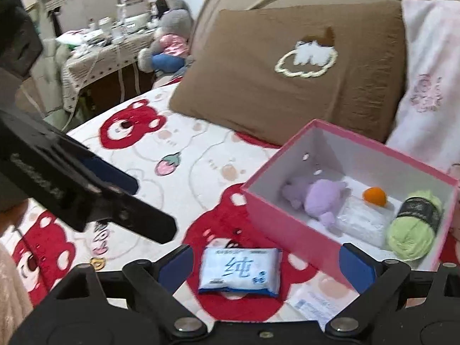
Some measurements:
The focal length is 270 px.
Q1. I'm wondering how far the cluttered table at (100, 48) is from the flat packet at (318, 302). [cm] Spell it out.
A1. one hundred forty-six centimetres

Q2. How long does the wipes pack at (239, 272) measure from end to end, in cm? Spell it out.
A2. thirteen centimetres

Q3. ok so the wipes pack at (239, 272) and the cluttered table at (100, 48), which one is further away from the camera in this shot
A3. the cluttered table

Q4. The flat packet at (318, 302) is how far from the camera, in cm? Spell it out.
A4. thirty-four centimetres

